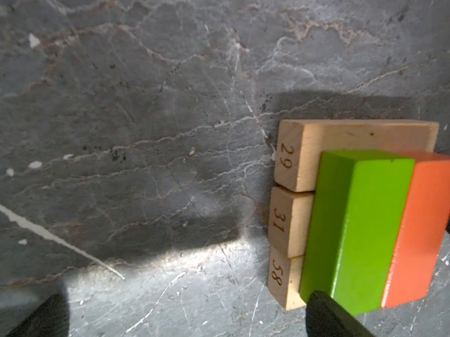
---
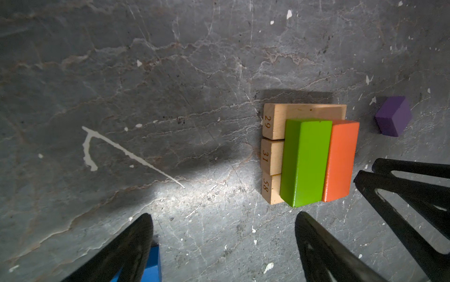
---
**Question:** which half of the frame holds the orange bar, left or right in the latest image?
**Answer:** Right

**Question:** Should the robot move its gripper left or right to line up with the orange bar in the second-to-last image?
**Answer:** Right

